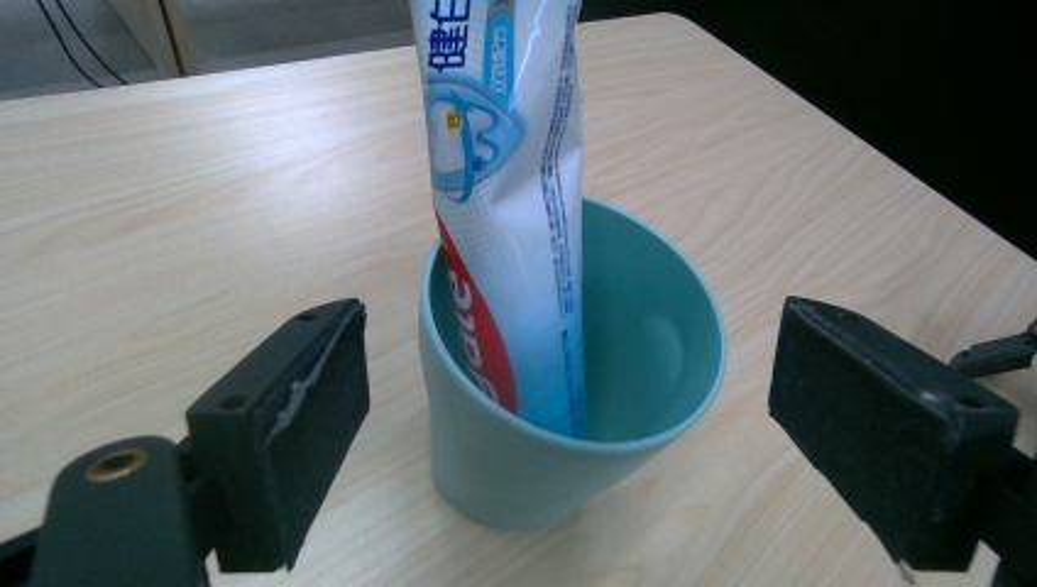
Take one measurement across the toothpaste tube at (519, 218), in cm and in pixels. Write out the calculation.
True span ≈ 4.1 cm
Edges: (438, 220), (580, 217)
Span in the image = √((580 - 438)² + (220 - 217)²) = 142 px
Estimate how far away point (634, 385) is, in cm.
19.0
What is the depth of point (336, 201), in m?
0.285
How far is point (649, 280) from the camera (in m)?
0.181
